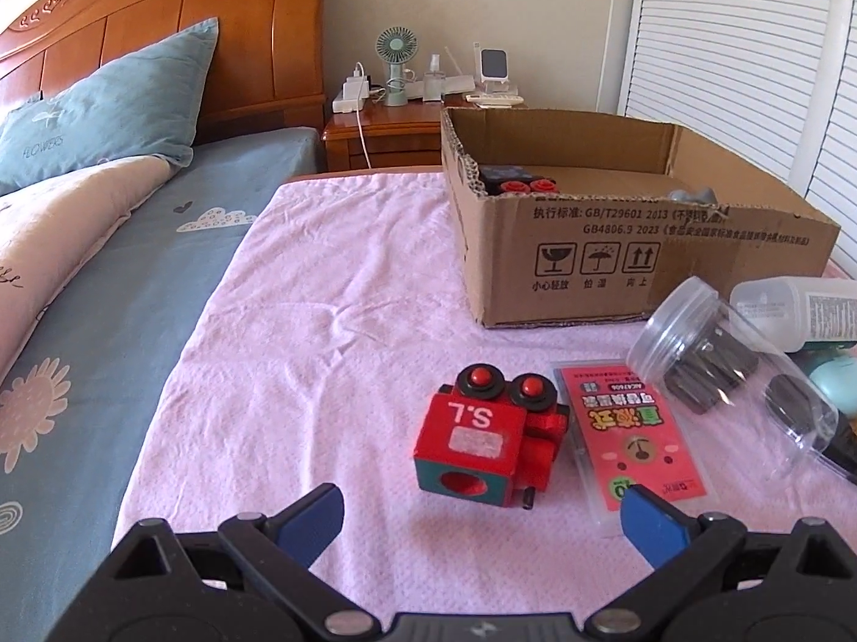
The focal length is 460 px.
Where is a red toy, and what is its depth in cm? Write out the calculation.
Position in the image: (489, 441)
Edges: (424, 421), (558, 448)
Apparent size = √((558 - 424)² + (448 - 421)²) = 137 px
Real size ≈ 5.0 cm
Distance = focal length × real size / apparent size = 460 × 5.0 / 137 = 16.8 cm
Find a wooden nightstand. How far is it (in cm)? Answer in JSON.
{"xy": [401, 135], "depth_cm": 81.2}
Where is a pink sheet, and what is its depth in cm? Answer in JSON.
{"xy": [306, 375], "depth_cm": 21.5}
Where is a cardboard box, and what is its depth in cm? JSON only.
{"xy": [598, 251], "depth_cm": 21.7}
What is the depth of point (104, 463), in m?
0.251
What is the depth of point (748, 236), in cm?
22.1
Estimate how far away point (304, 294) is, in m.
0.263
